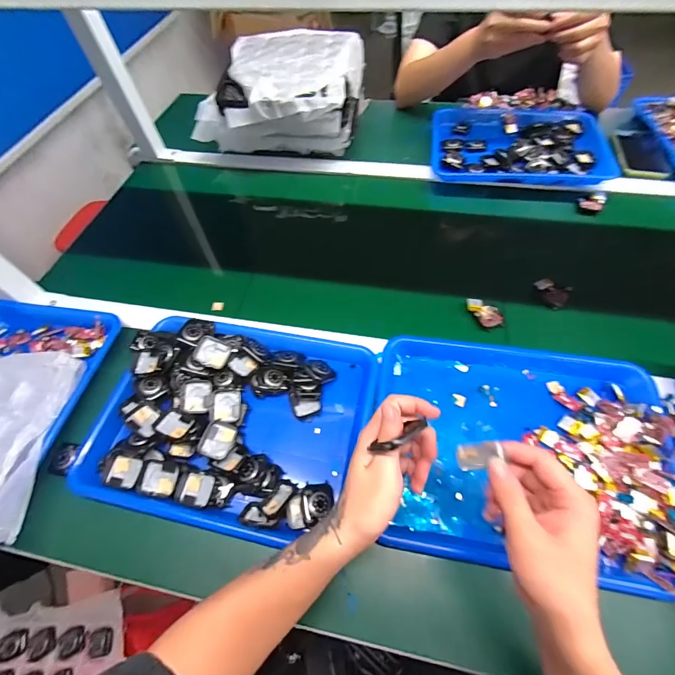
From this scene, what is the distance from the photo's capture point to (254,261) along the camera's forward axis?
1548 millimetres

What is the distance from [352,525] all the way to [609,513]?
281 mm

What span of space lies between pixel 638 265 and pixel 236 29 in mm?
1844

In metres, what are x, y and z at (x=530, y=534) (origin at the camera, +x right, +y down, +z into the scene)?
(0.141, 0.143, 0.252)

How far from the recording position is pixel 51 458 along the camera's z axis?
0.430 metres

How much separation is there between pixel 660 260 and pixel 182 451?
1380 mm

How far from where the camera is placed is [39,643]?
585 millimetres

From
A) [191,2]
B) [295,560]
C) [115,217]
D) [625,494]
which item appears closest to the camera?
[295,560]

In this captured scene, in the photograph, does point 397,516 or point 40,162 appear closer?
point 397,516

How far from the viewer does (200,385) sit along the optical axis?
17.80 inches

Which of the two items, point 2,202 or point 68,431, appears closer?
point 68,431

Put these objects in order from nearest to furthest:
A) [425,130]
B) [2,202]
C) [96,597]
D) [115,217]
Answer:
1. [96,597]
2. [115,217]
3. [425,130]
4. [2,202]

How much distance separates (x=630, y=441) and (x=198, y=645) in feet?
1.557

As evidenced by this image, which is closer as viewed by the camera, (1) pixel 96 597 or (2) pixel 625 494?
(2) pixel 625 494

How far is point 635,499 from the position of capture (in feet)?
1.174

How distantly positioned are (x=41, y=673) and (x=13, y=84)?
4.300 ft

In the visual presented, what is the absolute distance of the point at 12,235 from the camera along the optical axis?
3.294 feet

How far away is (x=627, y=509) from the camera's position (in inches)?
14.08

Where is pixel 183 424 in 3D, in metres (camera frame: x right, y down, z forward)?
(-0.191, 0.108, 0.429)

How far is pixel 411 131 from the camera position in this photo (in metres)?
0.803

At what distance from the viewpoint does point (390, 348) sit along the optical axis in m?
0.463

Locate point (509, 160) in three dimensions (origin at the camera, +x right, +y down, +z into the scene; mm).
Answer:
(336, -345, 675)

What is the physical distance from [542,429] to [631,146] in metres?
0.715
